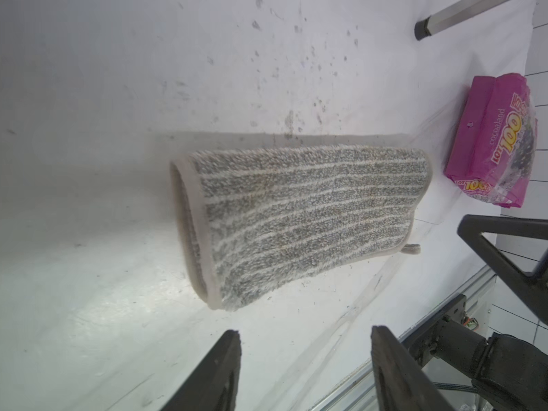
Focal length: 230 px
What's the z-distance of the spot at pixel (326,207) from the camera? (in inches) About 7.5 in
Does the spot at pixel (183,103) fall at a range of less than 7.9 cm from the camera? No
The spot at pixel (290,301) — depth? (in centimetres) About 20.6 cm
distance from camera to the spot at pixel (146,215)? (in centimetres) About 14.0 cm
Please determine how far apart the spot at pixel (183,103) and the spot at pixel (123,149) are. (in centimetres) About 3.9 cm
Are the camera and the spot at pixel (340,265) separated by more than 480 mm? No
